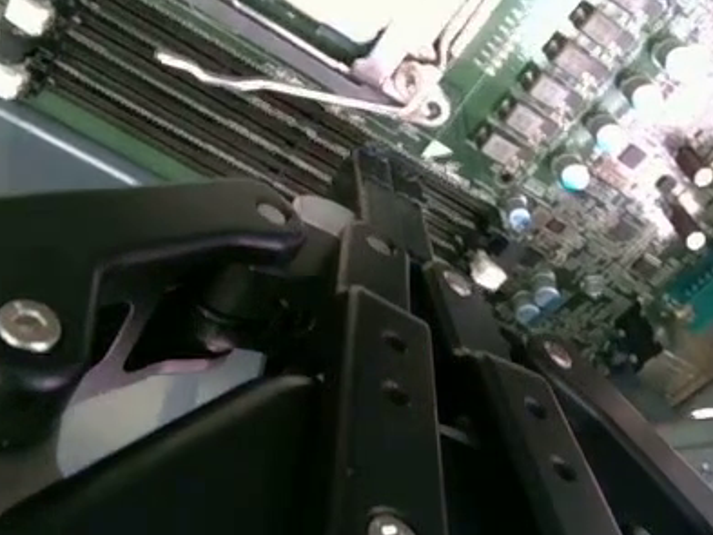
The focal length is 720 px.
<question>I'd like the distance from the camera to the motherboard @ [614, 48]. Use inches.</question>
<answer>It's about 7.7 inches away.</answer>
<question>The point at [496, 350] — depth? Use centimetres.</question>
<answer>I'd estimate 11.1 centimetres.</answer>
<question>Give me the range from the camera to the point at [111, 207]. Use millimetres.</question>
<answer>The camera is 93 millimetres from the point at [111, 207].</answer>
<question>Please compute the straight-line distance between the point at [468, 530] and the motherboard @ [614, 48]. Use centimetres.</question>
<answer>About 15.7 centimetres.</answer>
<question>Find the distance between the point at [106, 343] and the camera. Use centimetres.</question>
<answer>Roughly 9.2 centimetres.</answer>
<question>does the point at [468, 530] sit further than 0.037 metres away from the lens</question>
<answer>Yes</answer>
